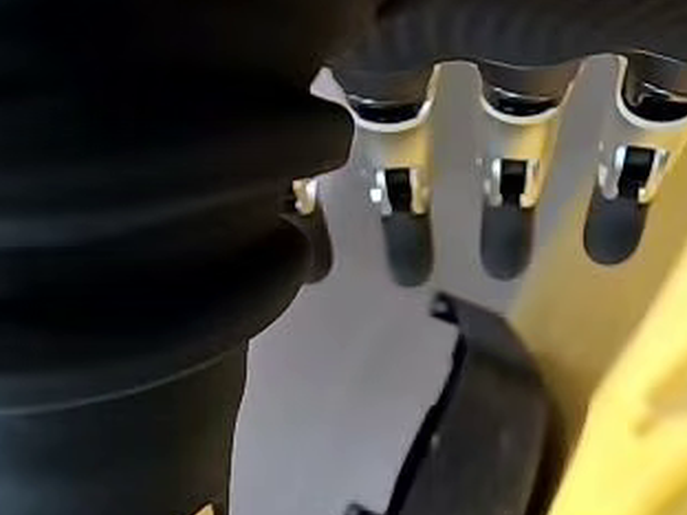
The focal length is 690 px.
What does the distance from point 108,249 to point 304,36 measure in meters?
0.023

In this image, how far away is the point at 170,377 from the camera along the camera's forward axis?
0.213ft

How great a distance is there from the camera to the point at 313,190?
18.0cm

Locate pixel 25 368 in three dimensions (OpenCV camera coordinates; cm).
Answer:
(-2.4, 0.9, 5.8)

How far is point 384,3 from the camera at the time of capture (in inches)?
2.79

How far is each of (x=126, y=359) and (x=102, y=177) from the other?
0.016 meters

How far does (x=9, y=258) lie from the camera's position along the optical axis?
0.188 ft

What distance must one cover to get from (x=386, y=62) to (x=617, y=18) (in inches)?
1.19

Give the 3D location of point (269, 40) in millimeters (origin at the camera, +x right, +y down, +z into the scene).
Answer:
(-5, -16, 59)

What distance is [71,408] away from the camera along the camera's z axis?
65 millimetres

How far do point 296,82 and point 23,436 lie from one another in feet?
0.131

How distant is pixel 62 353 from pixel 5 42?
2.2 cm

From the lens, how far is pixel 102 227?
5.6cm

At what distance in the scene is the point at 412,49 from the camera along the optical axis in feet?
0.312

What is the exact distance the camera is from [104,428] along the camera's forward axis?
0.068 metres

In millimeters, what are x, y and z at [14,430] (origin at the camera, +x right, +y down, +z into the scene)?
(-29, 16, 66)

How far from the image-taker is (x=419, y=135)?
6.53 inches
